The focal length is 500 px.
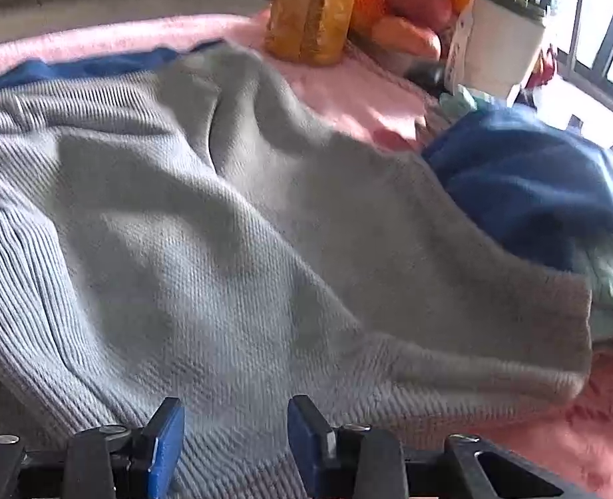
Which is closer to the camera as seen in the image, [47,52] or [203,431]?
[203,431]

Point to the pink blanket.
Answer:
[367,114]

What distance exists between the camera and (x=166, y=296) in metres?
0.209

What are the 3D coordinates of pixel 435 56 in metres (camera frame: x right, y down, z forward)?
(0.149, -0.215, 0.509)

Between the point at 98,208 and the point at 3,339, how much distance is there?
94 millimetres

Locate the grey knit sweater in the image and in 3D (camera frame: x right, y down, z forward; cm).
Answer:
(114, 234), at (-9.1, -0.8, 22.2)

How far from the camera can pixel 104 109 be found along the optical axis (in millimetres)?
274

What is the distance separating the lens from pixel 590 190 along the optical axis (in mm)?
261

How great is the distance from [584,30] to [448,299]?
289.0cm

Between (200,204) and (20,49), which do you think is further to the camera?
(20,49)

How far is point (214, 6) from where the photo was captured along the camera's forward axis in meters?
1.957

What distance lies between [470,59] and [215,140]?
31.3cm

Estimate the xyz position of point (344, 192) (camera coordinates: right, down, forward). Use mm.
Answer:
(23, -35, 297)

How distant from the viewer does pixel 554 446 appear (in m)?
0.206

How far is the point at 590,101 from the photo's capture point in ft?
7.369

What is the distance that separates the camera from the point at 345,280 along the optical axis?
24.9 cm

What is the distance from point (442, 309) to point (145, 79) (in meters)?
0.297

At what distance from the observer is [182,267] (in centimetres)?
22.1

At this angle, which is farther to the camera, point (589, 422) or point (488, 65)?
point (488, 65)
